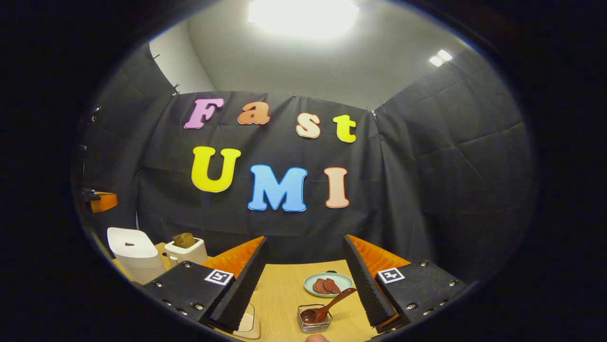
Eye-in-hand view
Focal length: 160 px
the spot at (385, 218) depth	32.2 inches
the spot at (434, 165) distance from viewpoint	24.8 inches
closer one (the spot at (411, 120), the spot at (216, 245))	The spot at (216, 245)
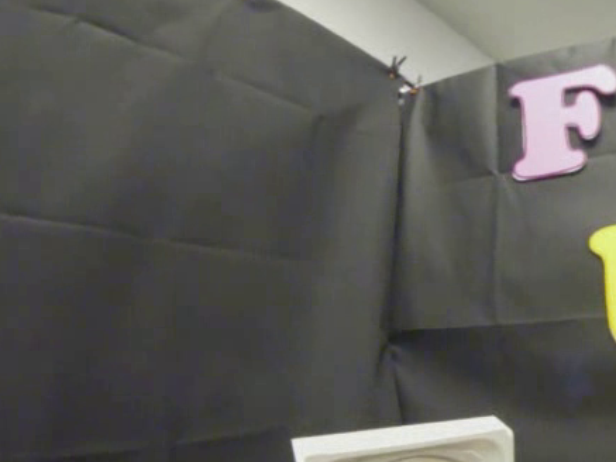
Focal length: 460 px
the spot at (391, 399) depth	42.2 inches
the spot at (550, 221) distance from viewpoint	35.4 inches
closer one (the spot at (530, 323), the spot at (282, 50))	The spot at (530, 323)
